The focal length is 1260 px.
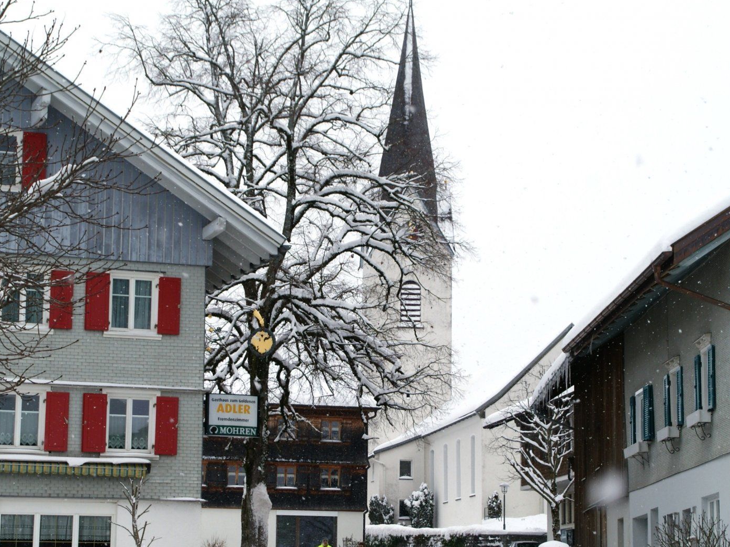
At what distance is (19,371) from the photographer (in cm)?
2373

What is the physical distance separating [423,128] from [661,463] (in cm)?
4847

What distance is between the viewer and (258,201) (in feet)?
103

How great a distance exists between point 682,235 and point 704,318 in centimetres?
279

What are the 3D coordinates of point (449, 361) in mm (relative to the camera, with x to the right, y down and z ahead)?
(2343, 2452, 35017)

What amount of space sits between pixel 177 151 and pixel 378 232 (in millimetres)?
5360

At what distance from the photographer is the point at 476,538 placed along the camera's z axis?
199 ft

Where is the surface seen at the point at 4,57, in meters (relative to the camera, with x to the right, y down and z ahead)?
(-4.03, -2.41, 14.10)

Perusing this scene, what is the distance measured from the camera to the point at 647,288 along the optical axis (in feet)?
65.4

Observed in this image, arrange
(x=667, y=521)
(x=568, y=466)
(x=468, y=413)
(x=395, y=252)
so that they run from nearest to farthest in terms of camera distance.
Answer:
(x=667, y=521) < (x=395, y=252) < (x=568, y=466) < (x=468, y=413)

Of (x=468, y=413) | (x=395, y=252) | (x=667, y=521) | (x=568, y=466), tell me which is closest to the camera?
(x=667, y=521)

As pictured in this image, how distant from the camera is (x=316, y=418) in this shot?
201 ft

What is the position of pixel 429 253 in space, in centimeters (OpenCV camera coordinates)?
(161, -50, 3147)

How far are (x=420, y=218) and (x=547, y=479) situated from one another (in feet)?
92.7

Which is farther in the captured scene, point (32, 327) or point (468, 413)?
point (468, 413)

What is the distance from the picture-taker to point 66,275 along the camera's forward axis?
64.9ft

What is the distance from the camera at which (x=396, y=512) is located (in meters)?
78.1

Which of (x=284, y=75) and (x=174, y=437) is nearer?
(x=174, y=437)

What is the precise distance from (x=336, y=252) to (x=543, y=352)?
3522 centimetres

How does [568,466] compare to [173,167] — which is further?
[568,466]

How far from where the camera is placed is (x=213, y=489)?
60471 mm

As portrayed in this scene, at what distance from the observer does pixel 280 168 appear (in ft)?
105

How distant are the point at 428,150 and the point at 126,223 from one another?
42.2 feet
